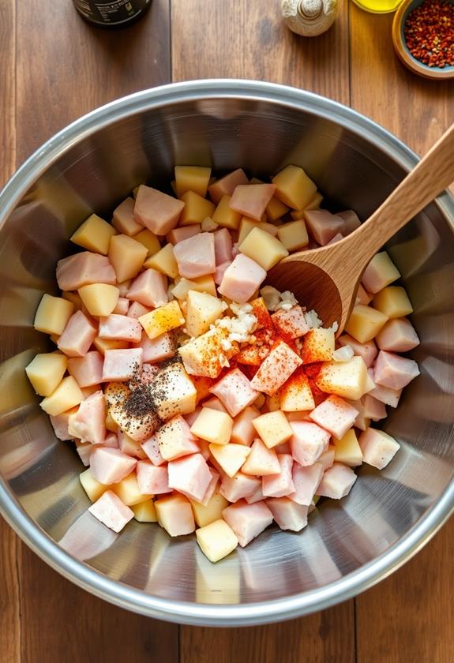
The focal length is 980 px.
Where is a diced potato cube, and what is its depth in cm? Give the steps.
Position in the image: (263, 249)
Endpoints: (245, 239), (284, 257)
Apparent span = √((284 - 245)² + (257 - 239)²) = 43 px
Actual span ≈ 2.2 cm
Depth = focal length × actual span / apparent span = 980 × 2.2 / 43 = 50.1 cm
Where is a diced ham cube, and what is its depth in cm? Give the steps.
Position in the image: (84, 271)
Endpoints: (56, 274), (113, 268)
Apparent span = √((113 - 56)² + (274 - 268)²) = 57 px
Actual span ≈ 3.0 cm
Depth = focal length × actual span / apparent span = 980 × 3.0 / 57 = 51.6 cm
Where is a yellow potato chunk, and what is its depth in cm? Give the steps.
Position in the image: (344, 378)
Endpoints: (317, 378), (366, 378)
Apparent span = 366 - 317 = 49 px
Actual span ≈ 2.5 cm
Depth = focal length × actual span / apparent span = 980 × 2.5 / 49 = 50.0 cm
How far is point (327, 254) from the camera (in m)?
0.485
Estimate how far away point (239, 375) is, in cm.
49.7
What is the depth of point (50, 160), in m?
0.460
